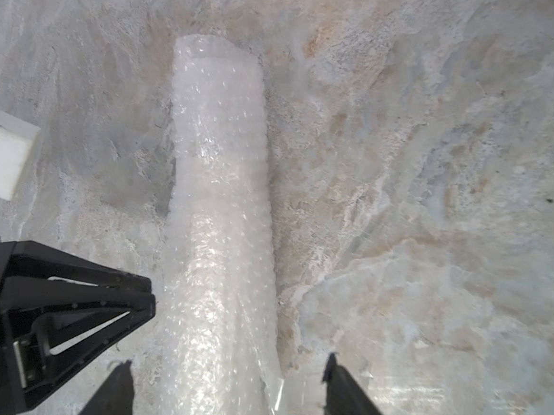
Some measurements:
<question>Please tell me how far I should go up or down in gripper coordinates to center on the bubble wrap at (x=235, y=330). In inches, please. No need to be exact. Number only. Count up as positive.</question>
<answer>-3</answer>
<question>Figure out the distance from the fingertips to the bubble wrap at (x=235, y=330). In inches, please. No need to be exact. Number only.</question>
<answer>5</answer>
